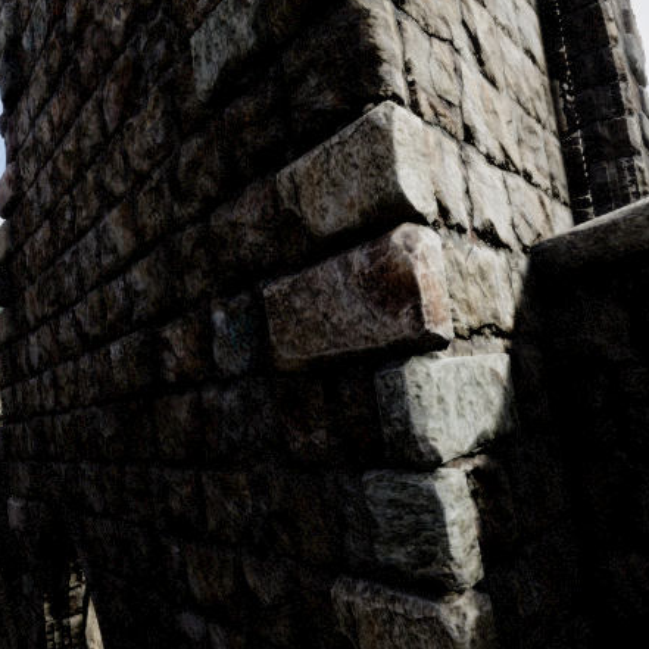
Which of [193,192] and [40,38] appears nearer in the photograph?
[193,192]

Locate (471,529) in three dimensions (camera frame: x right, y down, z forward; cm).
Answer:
(48, 66, 145)

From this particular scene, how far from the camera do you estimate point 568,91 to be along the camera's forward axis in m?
3.03

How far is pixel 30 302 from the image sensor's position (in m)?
4.61

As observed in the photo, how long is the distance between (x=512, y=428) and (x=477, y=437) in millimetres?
311

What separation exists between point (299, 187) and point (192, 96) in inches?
41.7

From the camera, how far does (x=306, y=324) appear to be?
5.87ft

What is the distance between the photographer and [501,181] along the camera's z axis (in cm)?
223

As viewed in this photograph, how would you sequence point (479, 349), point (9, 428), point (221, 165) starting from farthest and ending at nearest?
point (9, 428) → point (221, 165) → point (479, 349)

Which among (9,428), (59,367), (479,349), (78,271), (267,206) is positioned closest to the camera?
(479,349)

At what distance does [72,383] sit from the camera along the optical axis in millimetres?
3839

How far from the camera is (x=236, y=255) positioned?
2.21m

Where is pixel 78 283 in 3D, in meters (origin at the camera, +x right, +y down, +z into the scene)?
(-1.86, -0.30, 3.67)

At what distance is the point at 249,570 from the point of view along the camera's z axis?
2.16 m

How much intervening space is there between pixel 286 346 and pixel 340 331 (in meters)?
0.29

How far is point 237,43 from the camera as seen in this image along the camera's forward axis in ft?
6.96

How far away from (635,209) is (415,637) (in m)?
1.92

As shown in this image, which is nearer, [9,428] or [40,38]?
[40,38]

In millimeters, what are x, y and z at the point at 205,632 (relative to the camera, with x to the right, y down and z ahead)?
(-654, 1692, 2458)

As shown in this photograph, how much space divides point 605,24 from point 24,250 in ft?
19.0

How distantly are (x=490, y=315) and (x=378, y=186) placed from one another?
0.73 meters

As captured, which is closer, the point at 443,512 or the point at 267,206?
the point at 443,512

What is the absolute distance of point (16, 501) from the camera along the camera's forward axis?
17.4ft
